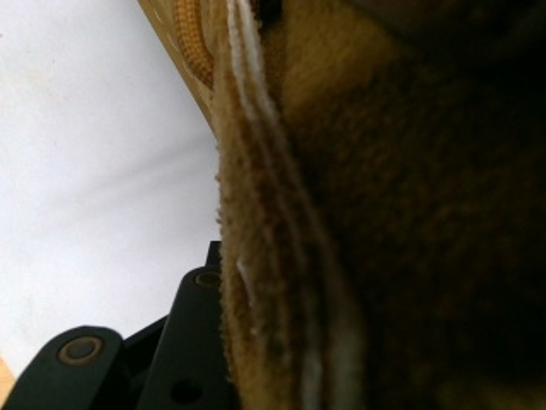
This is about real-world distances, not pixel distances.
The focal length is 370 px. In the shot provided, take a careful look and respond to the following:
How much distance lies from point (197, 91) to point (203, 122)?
0.014 m

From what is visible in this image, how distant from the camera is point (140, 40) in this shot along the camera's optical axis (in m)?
0.154

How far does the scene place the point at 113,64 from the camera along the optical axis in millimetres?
156

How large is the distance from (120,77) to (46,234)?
8.4 cm

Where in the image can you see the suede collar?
[296, 257]

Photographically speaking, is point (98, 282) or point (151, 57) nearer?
point (151, 57)

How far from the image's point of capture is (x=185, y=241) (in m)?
0.180

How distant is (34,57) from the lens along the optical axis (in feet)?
0.502

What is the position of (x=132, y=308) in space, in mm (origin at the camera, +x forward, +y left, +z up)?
(188, 73, -54)

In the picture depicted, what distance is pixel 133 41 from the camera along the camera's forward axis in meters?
0.154

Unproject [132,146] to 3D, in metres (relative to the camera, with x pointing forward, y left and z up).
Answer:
(0.166, 0.064, 0.027)

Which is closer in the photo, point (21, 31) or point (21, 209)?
point (21, 31)

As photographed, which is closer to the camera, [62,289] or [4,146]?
[4,146]

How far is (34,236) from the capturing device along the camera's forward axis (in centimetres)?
17.5

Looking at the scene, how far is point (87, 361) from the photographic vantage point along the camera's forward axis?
62 mm

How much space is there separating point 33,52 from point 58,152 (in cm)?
4.3

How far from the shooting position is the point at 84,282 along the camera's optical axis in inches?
7.21

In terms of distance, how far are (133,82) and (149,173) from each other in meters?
0.040
